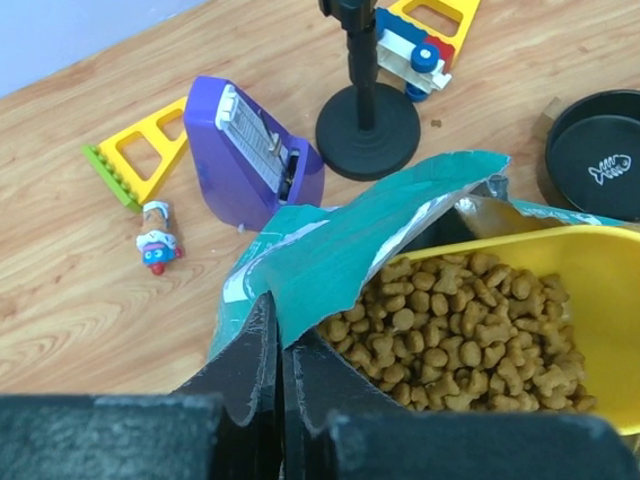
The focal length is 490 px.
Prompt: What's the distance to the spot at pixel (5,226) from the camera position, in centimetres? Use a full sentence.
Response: The depth of the spot at pixel (5,226) is 56.1 cm.

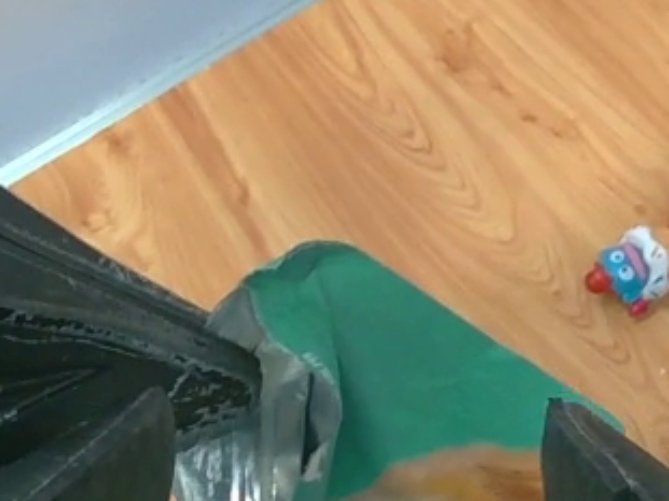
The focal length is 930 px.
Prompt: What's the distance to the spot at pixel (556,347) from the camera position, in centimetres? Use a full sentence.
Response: The depth of the spot at pixel (556,347) is 51.6 cm.

